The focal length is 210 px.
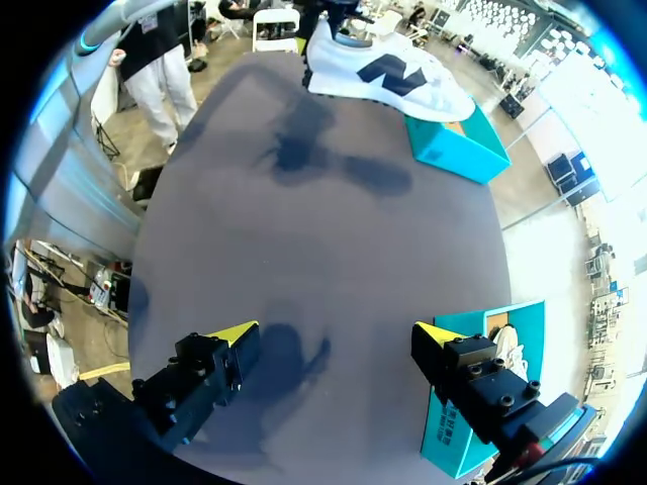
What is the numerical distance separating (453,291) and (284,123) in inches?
22.84

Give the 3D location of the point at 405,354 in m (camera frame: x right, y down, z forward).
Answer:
(0.135, 0.209, 0.368)

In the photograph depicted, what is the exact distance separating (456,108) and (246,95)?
56.7 centimetres

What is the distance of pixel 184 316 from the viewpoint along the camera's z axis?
11.68 inches

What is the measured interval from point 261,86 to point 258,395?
0.807 meters

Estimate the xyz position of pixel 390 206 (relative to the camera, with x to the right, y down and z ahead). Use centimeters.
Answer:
(11.8, -9.3, 45.6)

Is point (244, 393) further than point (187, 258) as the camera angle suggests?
No

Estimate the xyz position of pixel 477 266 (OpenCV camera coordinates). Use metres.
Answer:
(0.369, 0.047, 0.474)

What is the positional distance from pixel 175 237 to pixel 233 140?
262 millimetres

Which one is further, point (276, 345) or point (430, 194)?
point (430, 194)

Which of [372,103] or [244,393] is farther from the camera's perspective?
[372,103]

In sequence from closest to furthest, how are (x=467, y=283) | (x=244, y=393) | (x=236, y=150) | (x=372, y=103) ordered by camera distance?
(x=244, y=393), (x=236, y=150), (x=467, y=283), (x=372, y=103)

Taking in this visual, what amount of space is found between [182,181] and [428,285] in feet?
1.923

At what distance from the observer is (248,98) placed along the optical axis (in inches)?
18.54

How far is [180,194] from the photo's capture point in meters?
0.355

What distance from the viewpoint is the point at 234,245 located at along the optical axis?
35.7 centimetres

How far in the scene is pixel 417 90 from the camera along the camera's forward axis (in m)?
0.231

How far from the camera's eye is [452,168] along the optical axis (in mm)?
532

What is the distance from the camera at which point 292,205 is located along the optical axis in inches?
15.93

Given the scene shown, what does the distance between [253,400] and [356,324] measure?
0.239m

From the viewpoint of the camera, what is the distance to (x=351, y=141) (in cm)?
49.0

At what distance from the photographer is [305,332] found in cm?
34.3

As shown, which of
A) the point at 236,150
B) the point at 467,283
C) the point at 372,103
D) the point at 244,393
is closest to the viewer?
the point at 244,393
